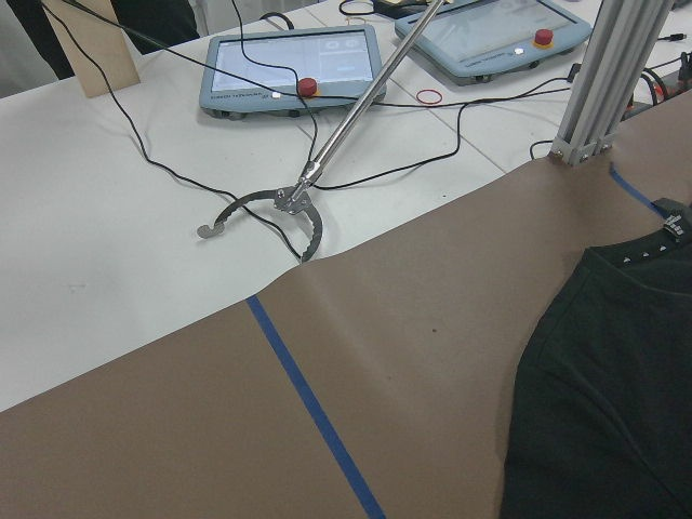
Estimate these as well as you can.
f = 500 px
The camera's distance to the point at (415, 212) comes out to 664mm.
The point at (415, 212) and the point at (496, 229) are 180mm apart.
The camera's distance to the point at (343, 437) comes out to 372mm.
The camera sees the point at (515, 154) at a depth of 730mm.
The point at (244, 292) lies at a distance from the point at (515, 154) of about 435mm.
